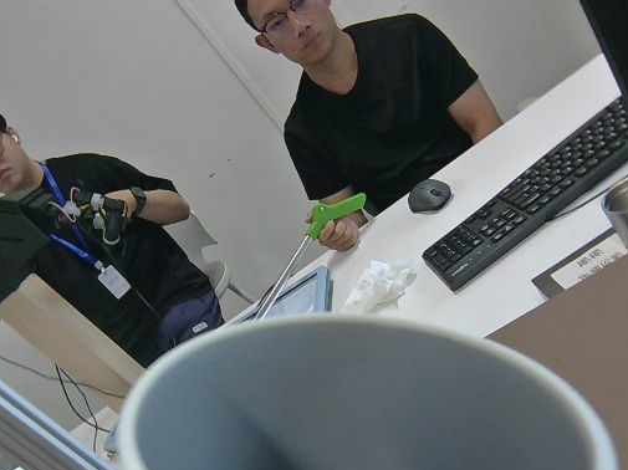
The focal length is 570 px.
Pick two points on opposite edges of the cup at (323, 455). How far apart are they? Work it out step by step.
Physical size ≈ 8.7 cm
Endpoints: (121, 455), (614, 455)
Size in the image = 614 − 121 = 493 px
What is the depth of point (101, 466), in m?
0.670
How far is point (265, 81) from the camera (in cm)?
227.4
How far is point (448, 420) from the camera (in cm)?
13.4
